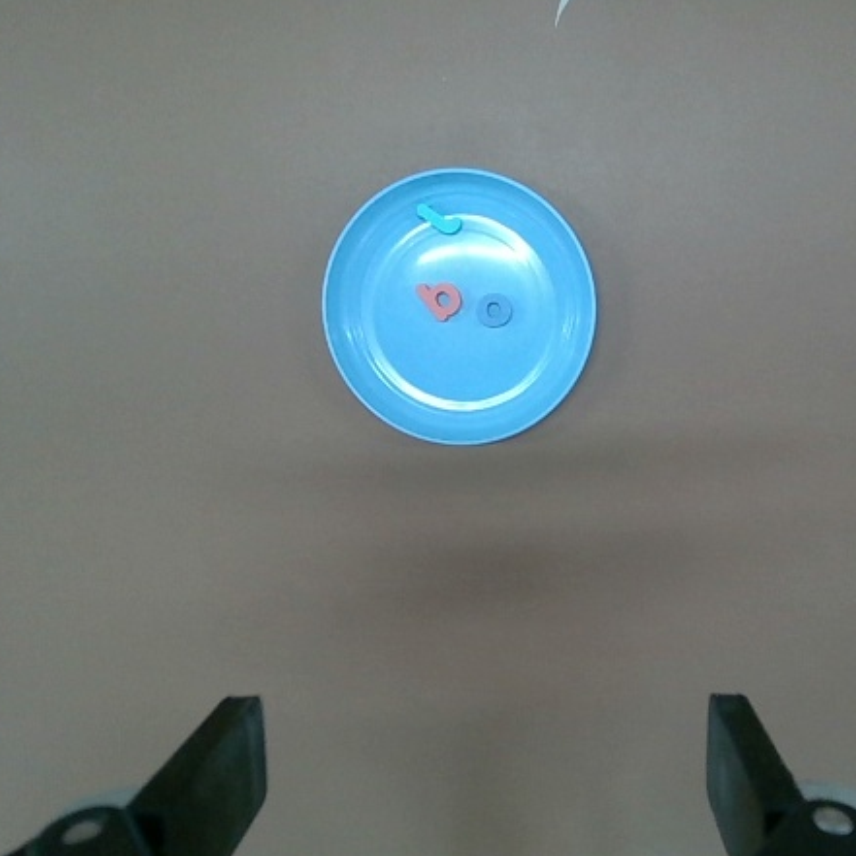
Question: What translation of the gripper, in its own frame, lands the fingertips on the blue plate @ [459, 286]? No need to be exact. Write numbers in words.
Answer: left two inches, then up five inches, then forward sixteen inches

